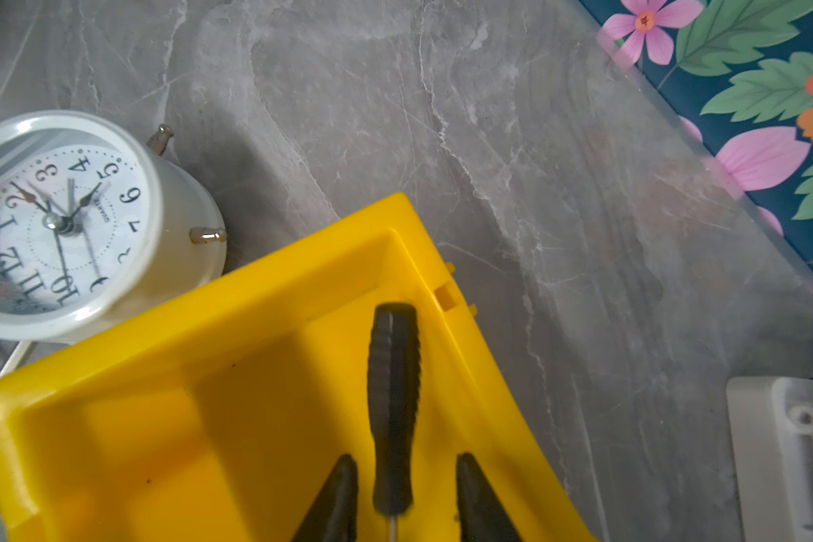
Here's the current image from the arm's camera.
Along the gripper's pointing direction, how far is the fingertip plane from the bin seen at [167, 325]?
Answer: 0.9cm along the approach axis.
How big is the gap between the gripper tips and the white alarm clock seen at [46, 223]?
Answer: That's about 15.0cm.
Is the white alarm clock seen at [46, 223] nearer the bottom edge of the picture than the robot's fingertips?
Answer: No.
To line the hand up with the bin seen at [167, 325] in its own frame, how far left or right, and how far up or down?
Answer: Shift 5.7cm left and 4.1cm up.
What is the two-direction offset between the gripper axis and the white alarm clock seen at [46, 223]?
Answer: Go 12.9cm left and 5.1cm up.
